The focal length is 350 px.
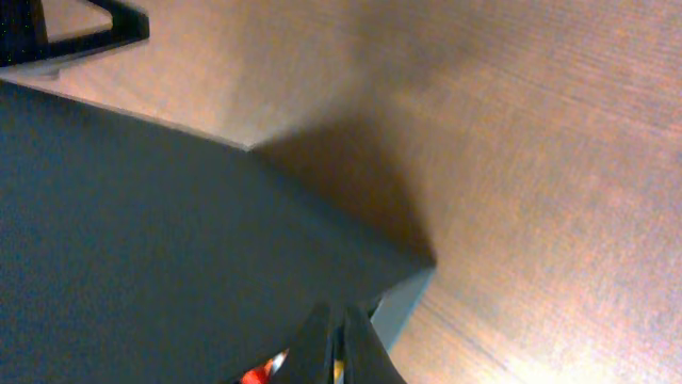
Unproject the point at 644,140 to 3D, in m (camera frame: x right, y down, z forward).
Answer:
(0.172, -0.028, 0.193)

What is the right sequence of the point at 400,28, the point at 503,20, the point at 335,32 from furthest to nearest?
the point at 335,32
the point at 400,28
the point at 503,20

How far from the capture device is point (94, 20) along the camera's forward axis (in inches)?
18.79

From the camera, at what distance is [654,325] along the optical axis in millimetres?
185

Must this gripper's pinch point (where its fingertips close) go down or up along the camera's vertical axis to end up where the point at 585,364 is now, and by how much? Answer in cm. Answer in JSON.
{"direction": "down", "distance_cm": 6.5}

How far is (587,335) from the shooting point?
19.8cm

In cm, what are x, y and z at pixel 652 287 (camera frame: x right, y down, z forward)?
(17.2, 5.3, 18.7)

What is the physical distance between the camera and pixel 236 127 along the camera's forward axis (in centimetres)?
33.7

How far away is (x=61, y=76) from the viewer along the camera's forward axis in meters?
0.511

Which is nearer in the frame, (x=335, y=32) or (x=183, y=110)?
(x=335, y=32)

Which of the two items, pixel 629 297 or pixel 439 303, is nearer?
pixel 629 297

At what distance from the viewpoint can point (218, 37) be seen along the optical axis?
0.358 m

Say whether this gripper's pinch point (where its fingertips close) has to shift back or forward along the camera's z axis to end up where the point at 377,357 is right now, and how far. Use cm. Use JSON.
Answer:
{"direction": "back", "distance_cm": 3.2}

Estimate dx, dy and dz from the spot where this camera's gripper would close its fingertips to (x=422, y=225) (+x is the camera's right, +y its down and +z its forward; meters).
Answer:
(0.061, -0.010, 0.152)

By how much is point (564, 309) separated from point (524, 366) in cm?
4.3

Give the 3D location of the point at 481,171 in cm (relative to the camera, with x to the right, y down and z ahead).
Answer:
(9.6, -1.3, 23.1)

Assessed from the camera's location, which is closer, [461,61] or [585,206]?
[585,206]

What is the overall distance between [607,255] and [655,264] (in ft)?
0.069

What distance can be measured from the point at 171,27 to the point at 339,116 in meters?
0.259

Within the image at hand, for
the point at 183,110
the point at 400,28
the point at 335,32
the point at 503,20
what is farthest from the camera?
the point at 183,110

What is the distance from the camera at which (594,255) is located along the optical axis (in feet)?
0.654

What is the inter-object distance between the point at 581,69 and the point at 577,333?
0.517 ft

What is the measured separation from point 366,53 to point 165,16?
274 millimetres

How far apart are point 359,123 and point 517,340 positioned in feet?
0.609

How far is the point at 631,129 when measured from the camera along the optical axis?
0.196 m

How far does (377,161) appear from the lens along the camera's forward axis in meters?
0.266

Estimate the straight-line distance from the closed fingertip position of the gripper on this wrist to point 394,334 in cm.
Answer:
17.4
